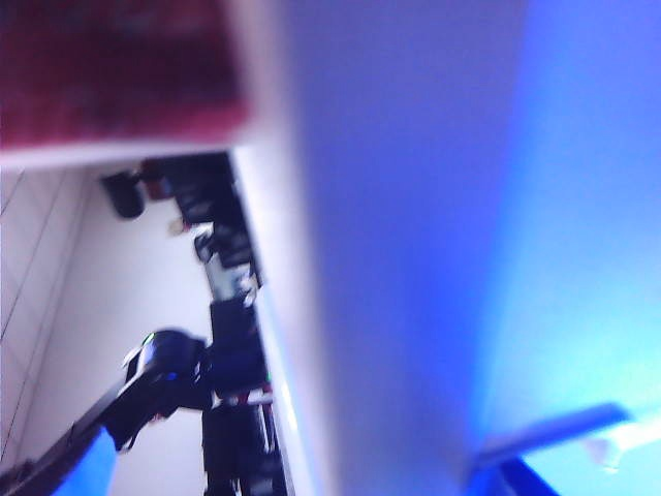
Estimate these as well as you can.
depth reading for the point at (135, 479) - 3.27 m
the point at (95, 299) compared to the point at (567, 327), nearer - the point at (567, 327)
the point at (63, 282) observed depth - 5.03 m
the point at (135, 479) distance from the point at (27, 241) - 2.58 m
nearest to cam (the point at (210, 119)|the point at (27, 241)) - the point at (210, 119)
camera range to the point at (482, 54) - 0.04 m
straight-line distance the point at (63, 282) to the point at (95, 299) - 0.51 m
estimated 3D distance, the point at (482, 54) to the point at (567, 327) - 0.05 m
